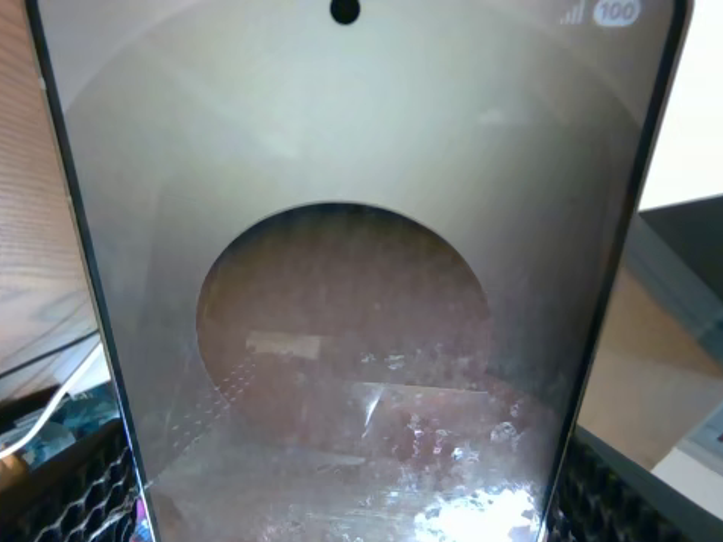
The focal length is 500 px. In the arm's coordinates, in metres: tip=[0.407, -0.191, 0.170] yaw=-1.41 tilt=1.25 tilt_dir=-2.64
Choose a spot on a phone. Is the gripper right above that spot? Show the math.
Phone: at (357, 164)
Spot straight below the gripper: (340, 448)
Error right in the image ≈ 0.036 m
Error up in the image ≈ 0.028 m
Image right, in the arm's axes = (cos(yaw), sin(yaw)) = (cos(-1.41), sin(-1.41)) = (0.160, -0.987)
Image up, in the arm's axes = (-sin(yaw), cos(yaw)) = (0.987, 0.160)
Move = error right × image right + error up × image up = 0.036 × (0.160, -0.987) + 0.028 × (0.987, 0.160) = (0.033, -0.031) m
Goal = tip + move = (0.407, -0.191) + (0.033, -0.031) = (0.440, -0.222) m
Length of the move = √(0.033² + (-0.031)²) = 0.045 m
Lined up (within 0.02 m)? 0.045 ≥ 0.02, so no
